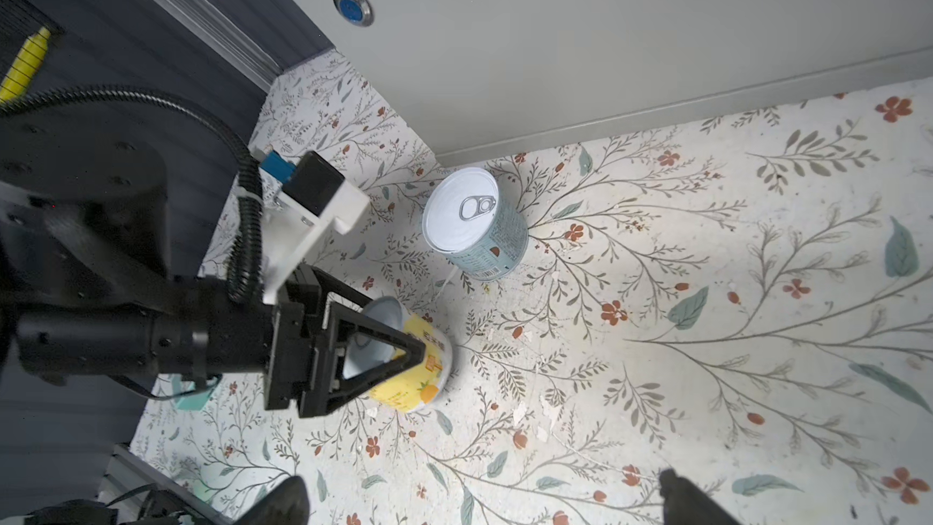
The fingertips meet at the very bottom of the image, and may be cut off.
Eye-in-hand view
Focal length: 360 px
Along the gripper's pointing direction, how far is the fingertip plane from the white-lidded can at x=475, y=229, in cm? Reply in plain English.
Along where the gripper points, the separation between its tips and the white-lidded can at x=475, y=229 is 21.5 cm.
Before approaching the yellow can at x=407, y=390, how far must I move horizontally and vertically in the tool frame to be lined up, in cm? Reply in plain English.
Aligning the claw with the yellow can at x=407, y=390 in the gripper frame takes 5.9 cm to the left and 10.2 cm down.
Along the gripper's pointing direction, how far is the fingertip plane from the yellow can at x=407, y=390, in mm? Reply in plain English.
Along the gripper's pointing direction, the yellow can at x=407, y=390 lies ahead of the fingertips by 157 mm.
